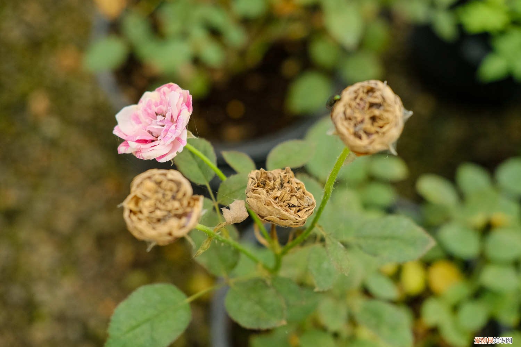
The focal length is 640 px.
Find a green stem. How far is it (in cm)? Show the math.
Pixel: (323, 202)
Endpoints: (283, 254), (348, 148)
Apparent size = √((348 − 283)² + (254 − 148)²) = 124 px
Physical size ≈ 6.3 cm
Distance from the camera = focal length × physical size / apparent size = 640 × 6.3 / 124 = 32.5 cm
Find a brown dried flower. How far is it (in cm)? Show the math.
Pixel: (161, 207)
Endpoints: (123, 216), (201, 195)
Apparent size = √((201 − 123)² + (216 − 195)²) = 81 px
Physical size ≈ 3.6 cm
Distance from the camera = focal length × physical size / apparent size = 640 × 3.6 / 81 = 28.4 cm
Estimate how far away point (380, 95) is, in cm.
29.1
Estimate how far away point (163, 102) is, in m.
0.323
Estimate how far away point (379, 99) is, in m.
0.291
